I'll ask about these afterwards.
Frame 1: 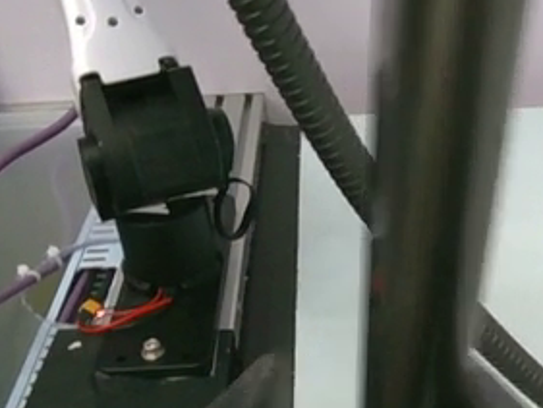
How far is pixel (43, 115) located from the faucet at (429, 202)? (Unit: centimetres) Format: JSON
{"value_cm": 75.2}

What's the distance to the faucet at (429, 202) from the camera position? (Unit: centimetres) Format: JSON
{"value_cm": 9.6}

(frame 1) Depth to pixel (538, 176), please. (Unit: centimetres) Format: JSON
{"value_cm": 62.5}

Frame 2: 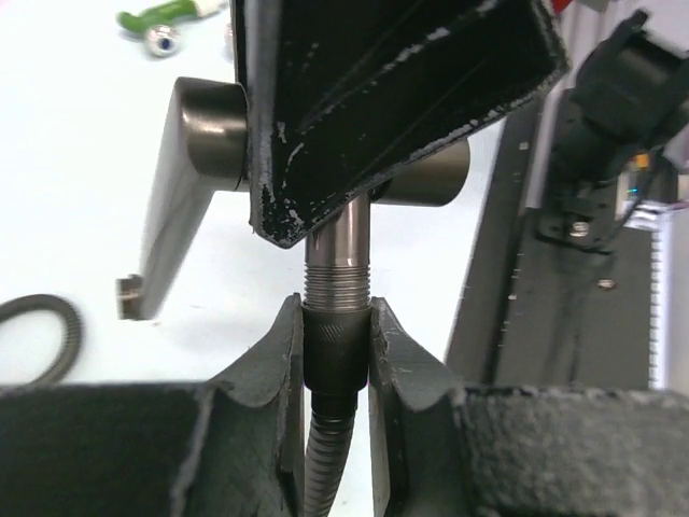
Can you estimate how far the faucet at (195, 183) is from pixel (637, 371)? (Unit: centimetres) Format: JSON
{"value_cm": 37.3}

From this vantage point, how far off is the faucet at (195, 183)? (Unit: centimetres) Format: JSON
{"value_cm": 11.1}

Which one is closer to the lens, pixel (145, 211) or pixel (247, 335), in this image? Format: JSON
{"value": "pixel (247, 335)"}

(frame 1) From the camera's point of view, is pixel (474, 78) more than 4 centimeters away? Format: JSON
{"value": true}

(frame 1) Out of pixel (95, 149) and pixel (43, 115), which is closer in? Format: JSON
{"value": "pixel (95, 149)"}

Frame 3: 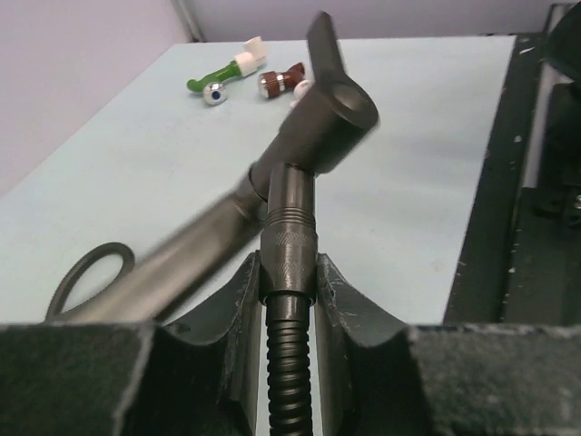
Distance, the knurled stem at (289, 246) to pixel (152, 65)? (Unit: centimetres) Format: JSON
{"value_cm": 80.2}

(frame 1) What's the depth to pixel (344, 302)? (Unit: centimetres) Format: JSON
{"value_cm": 51.3}

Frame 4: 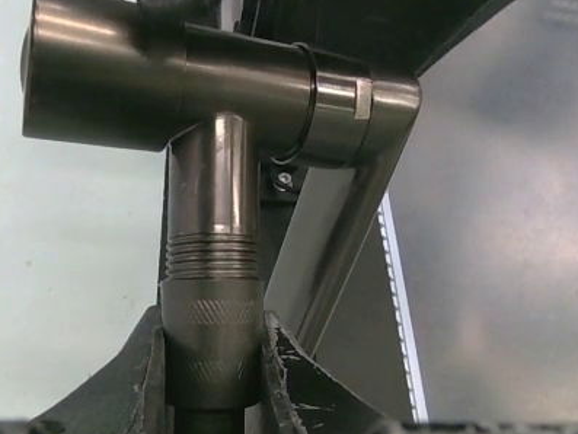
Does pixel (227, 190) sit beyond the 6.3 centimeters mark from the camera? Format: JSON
{"value": true}

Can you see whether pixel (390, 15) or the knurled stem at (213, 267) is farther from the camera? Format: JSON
{"value": "pixel (390, 15)"}

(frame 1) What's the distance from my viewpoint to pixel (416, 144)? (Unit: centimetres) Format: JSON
{"value_cm": 9.3}

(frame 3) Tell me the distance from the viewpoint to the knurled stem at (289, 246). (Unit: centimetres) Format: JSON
{"value_cm": 13.0}

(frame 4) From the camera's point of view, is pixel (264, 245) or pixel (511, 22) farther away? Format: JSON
{"value": "pixel (511, 22)"}

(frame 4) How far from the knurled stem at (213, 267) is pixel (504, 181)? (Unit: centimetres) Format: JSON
{"value_cm": 41.4}

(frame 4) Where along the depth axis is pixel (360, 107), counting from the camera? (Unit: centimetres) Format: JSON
{"value_cm": 13.2}

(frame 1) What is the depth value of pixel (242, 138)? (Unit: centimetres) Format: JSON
{"value_cm": 72.7}

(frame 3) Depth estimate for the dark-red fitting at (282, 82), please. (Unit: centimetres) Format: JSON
{"value_cm": 55.1}

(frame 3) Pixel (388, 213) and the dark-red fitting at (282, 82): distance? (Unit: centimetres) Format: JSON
{"value_cm": 29.6}

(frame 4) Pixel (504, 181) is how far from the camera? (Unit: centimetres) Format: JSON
{"value_cm": 48.2}

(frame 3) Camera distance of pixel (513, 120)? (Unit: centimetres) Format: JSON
{"value_cm": 42.1}

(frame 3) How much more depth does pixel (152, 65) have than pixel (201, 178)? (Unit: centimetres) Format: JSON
{"value_cm": 29.0}

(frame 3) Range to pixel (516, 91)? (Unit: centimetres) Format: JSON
{"value_cm": 45.0}

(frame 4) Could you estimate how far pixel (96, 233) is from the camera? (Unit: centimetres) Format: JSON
{"value_cm": 37.9}

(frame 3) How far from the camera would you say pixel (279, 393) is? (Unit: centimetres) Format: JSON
{"value_cm": 10.8}

